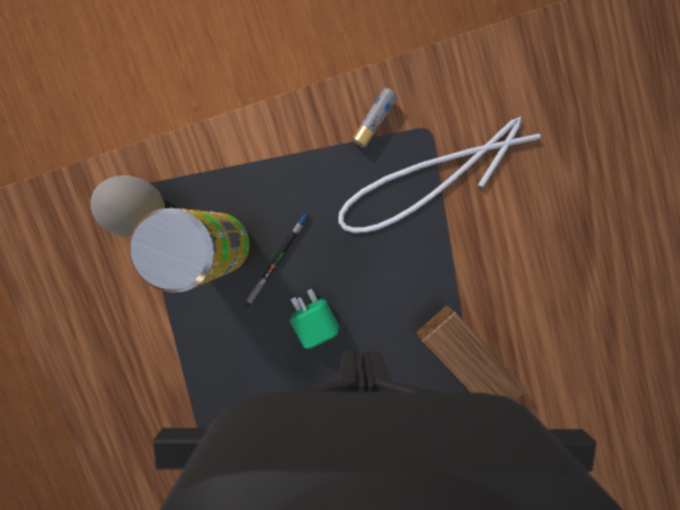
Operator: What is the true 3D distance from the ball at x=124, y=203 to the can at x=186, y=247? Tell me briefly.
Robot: I'd say 10.5 cm.
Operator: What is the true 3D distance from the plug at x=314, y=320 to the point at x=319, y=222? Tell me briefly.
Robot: I'd say 11.6 cm.
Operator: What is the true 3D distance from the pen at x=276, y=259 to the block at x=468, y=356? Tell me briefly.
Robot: I'd say 25.0 cm.
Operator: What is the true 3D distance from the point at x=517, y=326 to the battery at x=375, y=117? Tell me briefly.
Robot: I'd say 30.6 cm.
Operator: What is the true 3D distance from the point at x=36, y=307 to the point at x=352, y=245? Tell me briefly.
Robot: I'd say 40.6 cm.
